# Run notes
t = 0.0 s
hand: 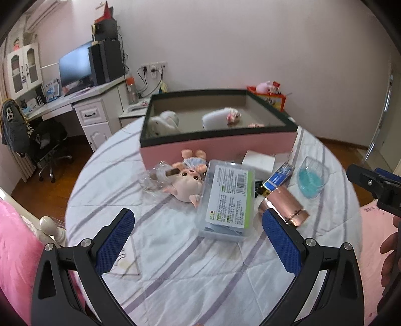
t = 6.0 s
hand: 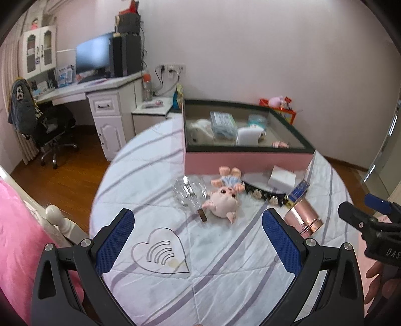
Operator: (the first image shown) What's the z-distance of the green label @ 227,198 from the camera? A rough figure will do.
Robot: 16 centimetres.
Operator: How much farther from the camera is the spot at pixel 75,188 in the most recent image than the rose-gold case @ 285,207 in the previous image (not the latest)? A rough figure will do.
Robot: 87 centimetres.
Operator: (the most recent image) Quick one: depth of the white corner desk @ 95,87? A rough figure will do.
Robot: 84 centimetres.
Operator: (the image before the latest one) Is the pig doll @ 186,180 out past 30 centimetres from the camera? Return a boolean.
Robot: False
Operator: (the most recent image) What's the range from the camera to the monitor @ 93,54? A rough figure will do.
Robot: 95 centimetres.
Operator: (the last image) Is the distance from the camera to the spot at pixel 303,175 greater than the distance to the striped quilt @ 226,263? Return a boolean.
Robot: True
